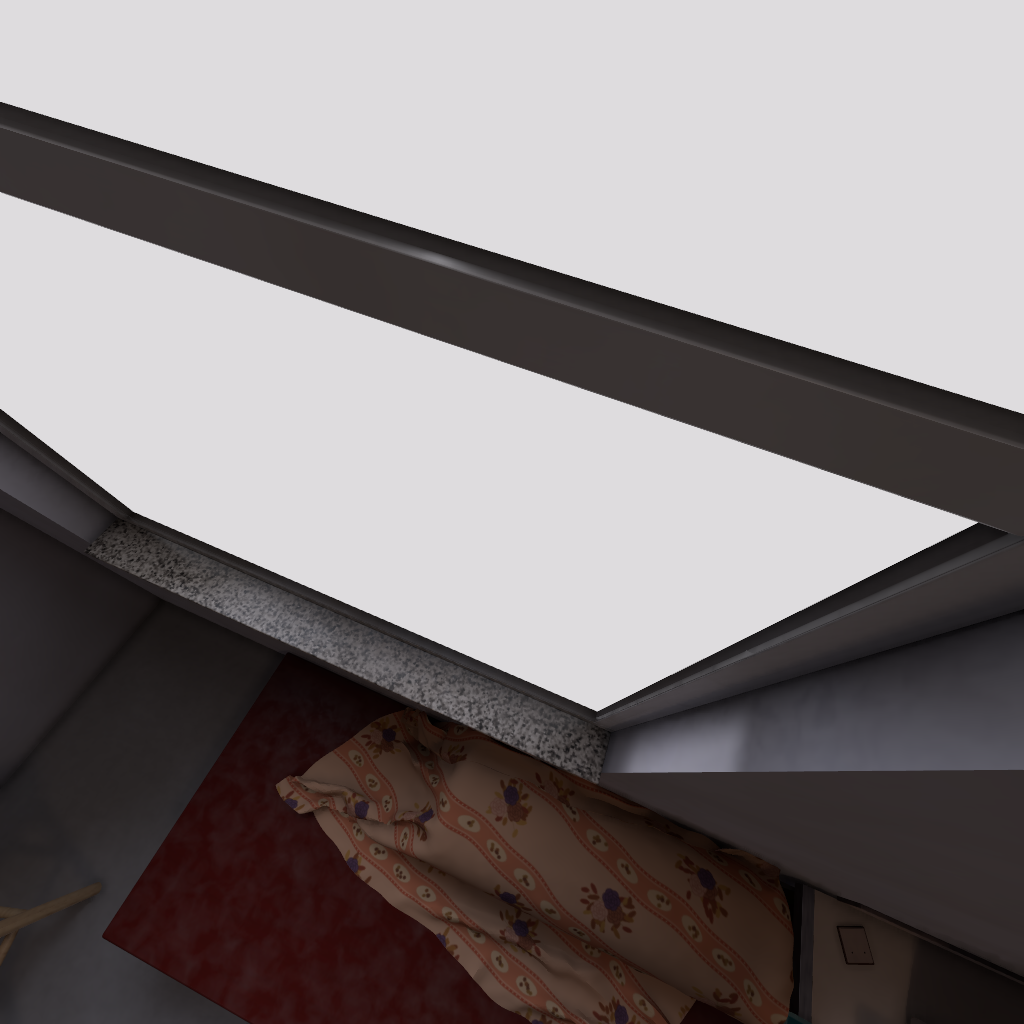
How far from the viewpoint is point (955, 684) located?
230mm

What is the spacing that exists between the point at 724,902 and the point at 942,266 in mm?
1190

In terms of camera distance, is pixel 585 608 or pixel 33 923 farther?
pixel 33 923

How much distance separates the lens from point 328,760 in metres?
1.146

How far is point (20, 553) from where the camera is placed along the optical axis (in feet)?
3.721

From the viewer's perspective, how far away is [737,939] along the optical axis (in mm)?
871

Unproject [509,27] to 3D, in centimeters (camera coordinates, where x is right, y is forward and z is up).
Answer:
(-0.1, 13.1, 14.3)

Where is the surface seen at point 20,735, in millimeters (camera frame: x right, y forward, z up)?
(-1439, 1303, -654)

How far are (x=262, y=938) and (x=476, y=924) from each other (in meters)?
0.466

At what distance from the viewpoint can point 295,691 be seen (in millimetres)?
1223

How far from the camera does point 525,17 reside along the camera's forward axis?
12.8cm

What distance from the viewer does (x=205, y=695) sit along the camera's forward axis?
1469 mm

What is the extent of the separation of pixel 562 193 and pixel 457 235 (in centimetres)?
5.0

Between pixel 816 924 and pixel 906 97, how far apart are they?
145.3cm

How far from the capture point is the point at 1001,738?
0.200 m

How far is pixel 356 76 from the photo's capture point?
15.5cm

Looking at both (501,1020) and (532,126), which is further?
(501,1020)

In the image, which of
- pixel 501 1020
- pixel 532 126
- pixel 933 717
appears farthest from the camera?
pixel 501 1020

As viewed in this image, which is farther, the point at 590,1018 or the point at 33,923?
the point at 33,923

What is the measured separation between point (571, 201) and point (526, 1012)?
1.408 metres

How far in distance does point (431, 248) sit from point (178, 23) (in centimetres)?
11.4

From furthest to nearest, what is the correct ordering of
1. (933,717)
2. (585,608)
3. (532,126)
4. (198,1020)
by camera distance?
(198,1020) → (585,608) → (933,717) → (532,126)

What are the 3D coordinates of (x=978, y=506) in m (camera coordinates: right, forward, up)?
(0.187, 0.178, 0.002)
